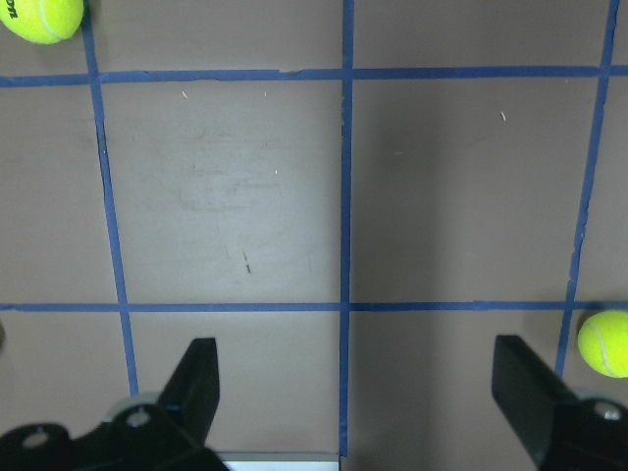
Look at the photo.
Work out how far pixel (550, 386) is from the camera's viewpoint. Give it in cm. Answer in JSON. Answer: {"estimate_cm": 11.1}
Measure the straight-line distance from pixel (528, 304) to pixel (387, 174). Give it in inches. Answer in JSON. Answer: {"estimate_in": 8.4}
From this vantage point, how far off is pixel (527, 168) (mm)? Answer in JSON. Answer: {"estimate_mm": 455}
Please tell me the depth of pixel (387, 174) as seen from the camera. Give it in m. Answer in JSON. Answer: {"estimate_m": 0.458}
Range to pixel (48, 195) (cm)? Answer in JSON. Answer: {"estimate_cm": 46.7}
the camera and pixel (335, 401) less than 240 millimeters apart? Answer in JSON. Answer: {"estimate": false}
